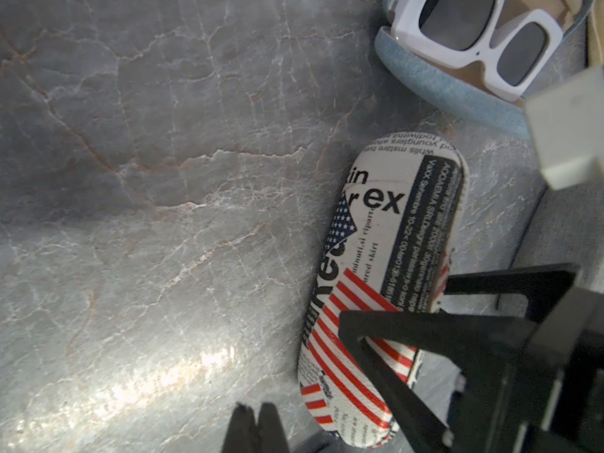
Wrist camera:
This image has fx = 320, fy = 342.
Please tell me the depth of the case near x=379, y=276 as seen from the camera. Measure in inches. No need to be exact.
7 in
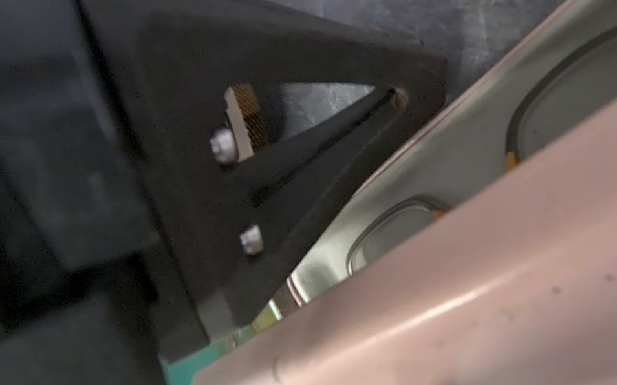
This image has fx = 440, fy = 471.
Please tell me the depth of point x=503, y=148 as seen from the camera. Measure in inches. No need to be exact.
4 in
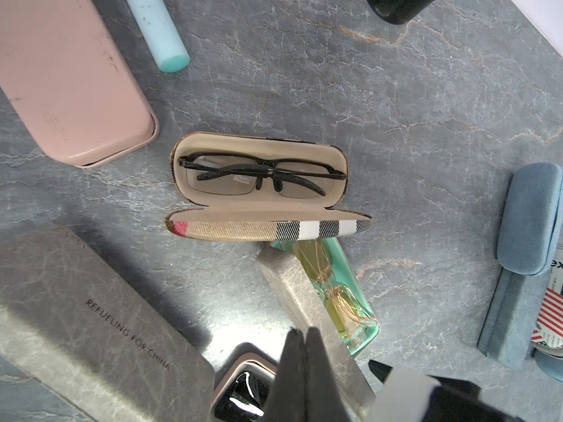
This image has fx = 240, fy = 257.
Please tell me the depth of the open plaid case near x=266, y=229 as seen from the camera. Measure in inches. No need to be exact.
6 in
